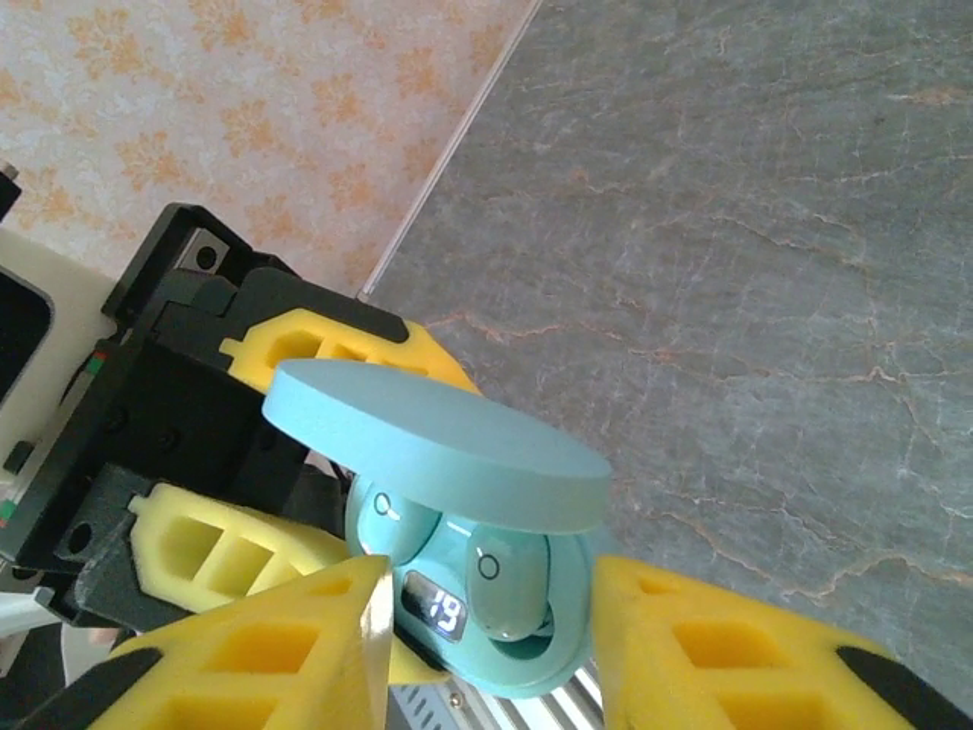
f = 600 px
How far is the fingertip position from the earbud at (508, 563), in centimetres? About 0.5 centimetres from the earbud at (508, 563).
